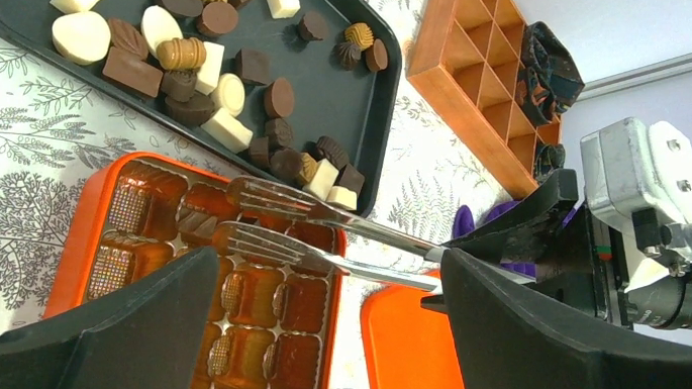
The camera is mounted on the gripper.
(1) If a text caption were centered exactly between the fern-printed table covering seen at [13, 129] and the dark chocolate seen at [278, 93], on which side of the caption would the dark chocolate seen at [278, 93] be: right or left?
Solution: right
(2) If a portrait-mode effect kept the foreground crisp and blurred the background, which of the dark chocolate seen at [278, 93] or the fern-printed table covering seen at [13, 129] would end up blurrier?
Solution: the dark chocolate
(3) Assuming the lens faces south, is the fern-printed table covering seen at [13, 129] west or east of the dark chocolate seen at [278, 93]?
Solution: east
